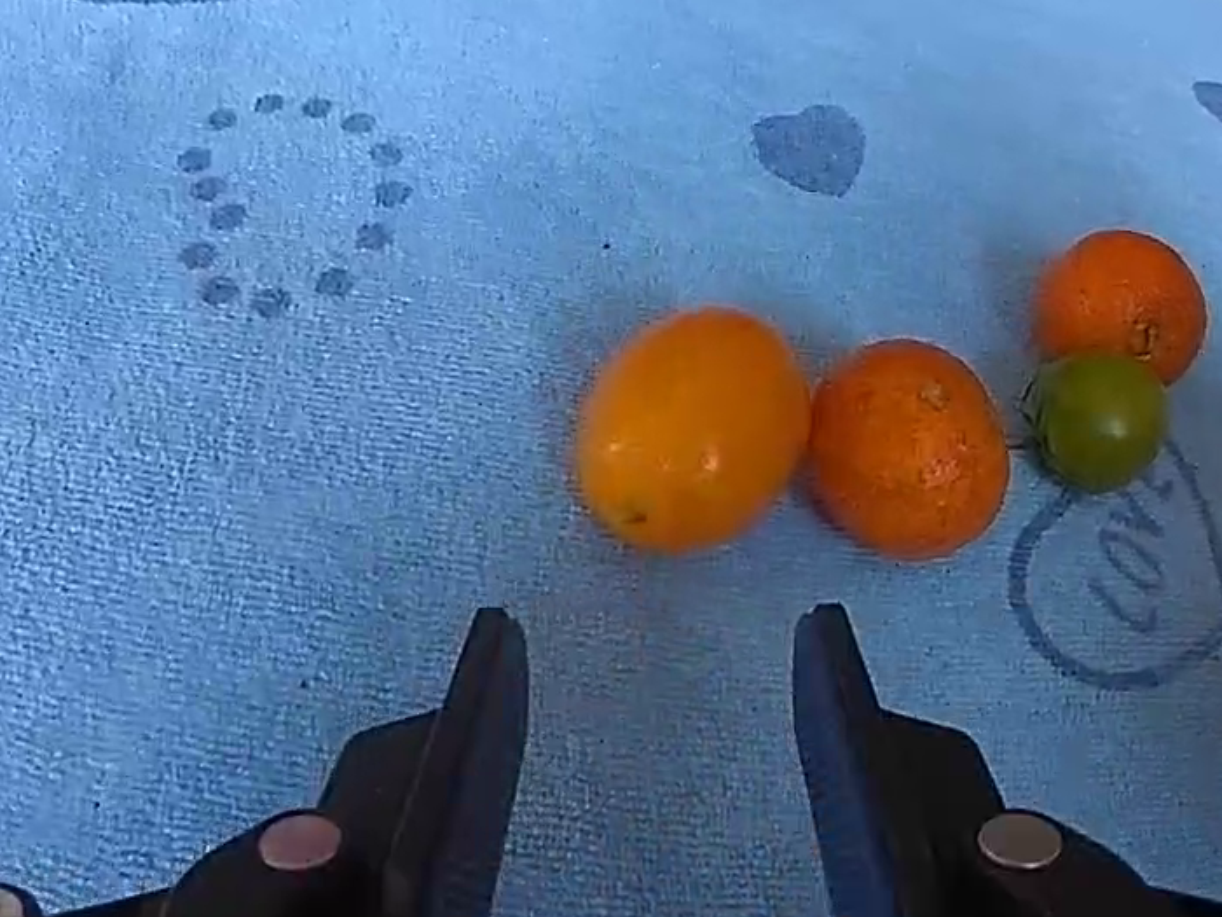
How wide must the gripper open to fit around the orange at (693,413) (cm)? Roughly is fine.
Approximately 4 cm.
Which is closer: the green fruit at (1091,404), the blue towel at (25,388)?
The blue towel is the nearer one.
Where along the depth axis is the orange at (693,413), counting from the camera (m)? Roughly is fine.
0.17 m, roughly.
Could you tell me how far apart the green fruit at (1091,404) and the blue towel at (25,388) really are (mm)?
I get 202 mm.
